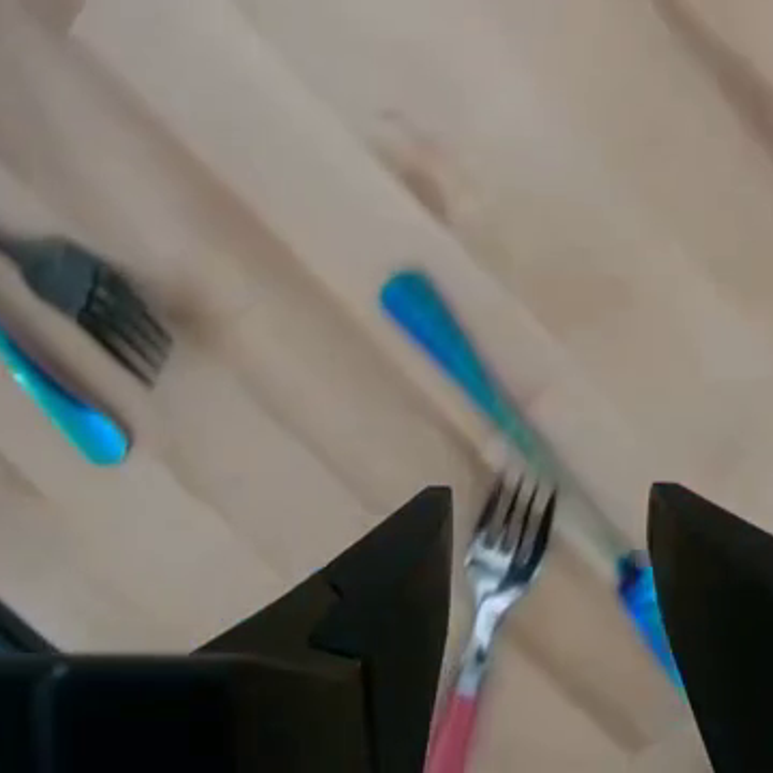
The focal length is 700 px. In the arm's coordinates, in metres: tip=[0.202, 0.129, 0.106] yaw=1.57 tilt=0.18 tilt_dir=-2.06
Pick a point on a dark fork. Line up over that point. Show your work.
Dark fork: at (71, 278)
Where the gripper would land: (587, 350)
Error right in the image ≈ -0.176 m
Error up in the image ≈ 0.021 m
Image right, in the arm's axes = (cos(yaw), sin(yaw)) = (cos(1.57), sin(1.57)) = (0.001, 1.000)
Image up, in the arm's axes = (-sin(yaw), cos(yaw)) = (-1.000, 0.001)
Move = error right × image right + error up × image up = -0.176 × (0.001, 1.000) + 0.021 × (-1.000, 0.001) = (-0.021, -0.176) m
New position = tip + move = (0.202, 0.129) + (-0.021, -0.176) = (0.181, -0.047) m
Distance to move = √((-0.021)² + (-0.176)²) = 0.177 m
Lined up already (within 0.02 m)? 0.177 ≥ 0.02, so no
